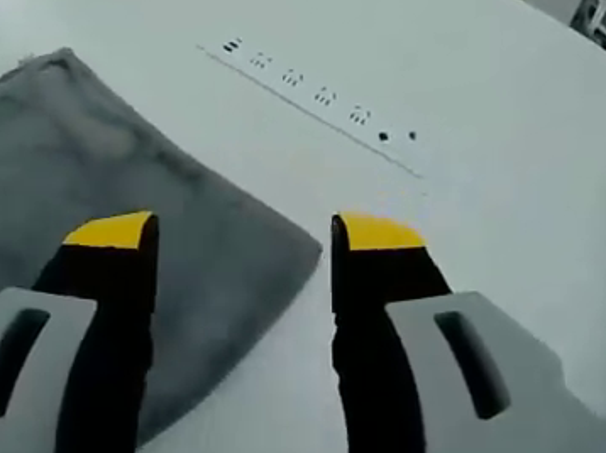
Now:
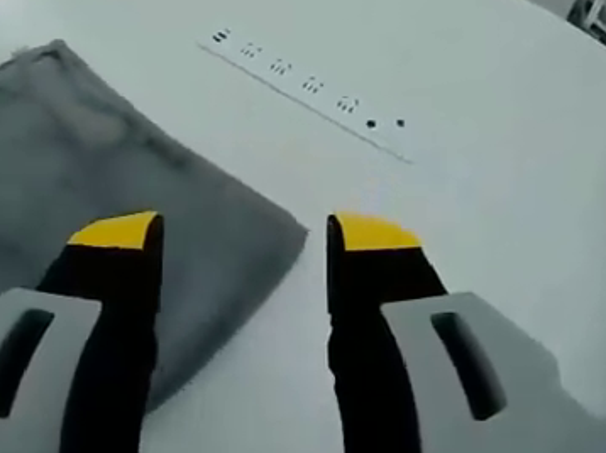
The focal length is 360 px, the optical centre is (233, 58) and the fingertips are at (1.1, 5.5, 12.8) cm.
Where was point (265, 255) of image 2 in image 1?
[277, 272]
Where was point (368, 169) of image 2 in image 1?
[379, 183]
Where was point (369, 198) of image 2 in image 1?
[379, 210]
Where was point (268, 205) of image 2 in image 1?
[280, 220]
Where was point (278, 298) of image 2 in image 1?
[290, 316]
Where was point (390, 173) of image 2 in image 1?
[400, 186]
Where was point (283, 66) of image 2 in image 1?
[295, 77]
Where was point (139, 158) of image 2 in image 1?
[149, 171]
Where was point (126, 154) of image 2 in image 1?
[135, 168]
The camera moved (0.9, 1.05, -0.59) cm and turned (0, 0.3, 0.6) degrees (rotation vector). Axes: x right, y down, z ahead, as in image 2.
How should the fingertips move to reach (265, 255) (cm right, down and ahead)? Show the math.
Match in image 1: (277, 272)
Lens distortion: too large to triangulate
Estimated depth ≈ 22.4 cm
Right of the camera ≈ 2.2 cm
Down from the camera ≈ 13.8 cm
From the fingertips = (right, down, depth) - fingertips = (2.2, 13.8, 22.4) - (1.1, 5.5, 12.8) = (1.1, 8.3, 9.6) cm
Is that point where the fingertips would close? no
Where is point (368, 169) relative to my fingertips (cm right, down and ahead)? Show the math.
Match in image 1: (379, 183)
Lens distortion: too large to triangulate
Estimated depth ≈ 28.5 cm
Right of the camera ≈ 11.6 cm
Down from the camera ≈ 9.6 cm
From the fingertips = (right, down, depth) - fingertips = (11.6, 9.6, 28.5) - (1.1, 5.5, 12.8) = (10.5, 4.1, 15.7) cm
Is that point where the fingertips would close? no
